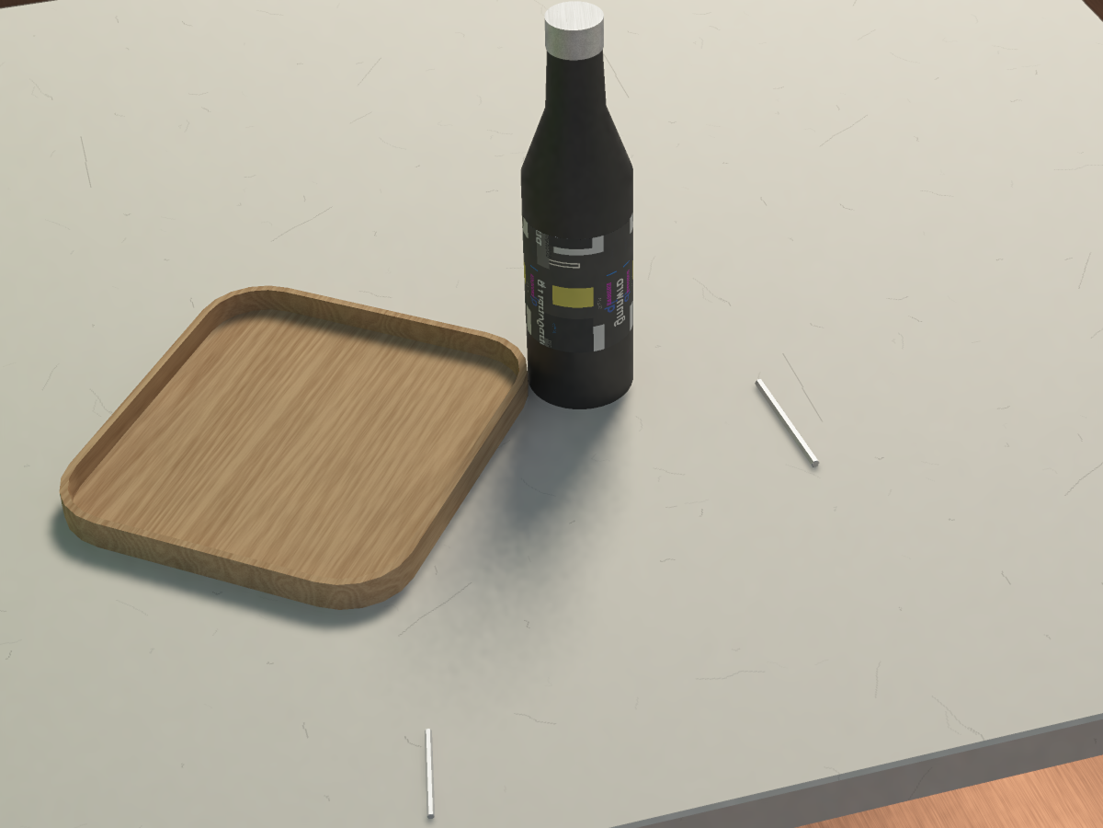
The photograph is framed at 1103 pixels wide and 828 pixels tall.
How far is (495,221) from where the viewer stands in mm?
1405

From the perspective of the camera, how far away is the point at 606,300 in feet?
3.985

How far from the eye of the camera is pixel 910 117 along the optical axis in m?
1.490

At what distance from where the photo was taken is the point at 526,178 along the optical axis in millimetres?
1184

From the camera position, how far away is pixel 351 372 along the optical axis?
1284 mm

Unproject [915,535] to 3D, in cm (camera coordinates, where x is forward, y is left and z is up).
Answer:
(116.9, -18.9, -6.3)

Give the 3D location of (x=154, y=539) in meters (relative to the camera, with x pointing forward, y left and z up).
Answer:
(1.155, 0.204, -0.064)

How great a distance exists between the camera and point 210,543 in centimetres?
117.3

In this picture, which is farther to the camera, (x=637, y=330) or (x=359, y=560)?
(x=637, y=330)

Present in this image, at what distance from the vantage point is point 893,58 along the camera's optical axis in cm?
155.0

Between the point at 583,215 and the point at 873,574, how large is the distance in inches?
9.41

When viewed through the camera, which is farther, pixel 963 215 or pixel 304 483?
pixel 963 215

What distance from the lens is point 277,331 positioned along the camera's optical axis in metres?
1.315

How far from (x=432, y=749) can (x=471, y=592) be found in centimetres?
11.0

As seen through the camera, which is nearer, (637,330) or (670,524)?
(670,524)

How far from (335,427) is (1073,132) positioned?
547 millimetres

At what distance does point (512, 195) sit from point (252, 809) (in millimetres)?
519
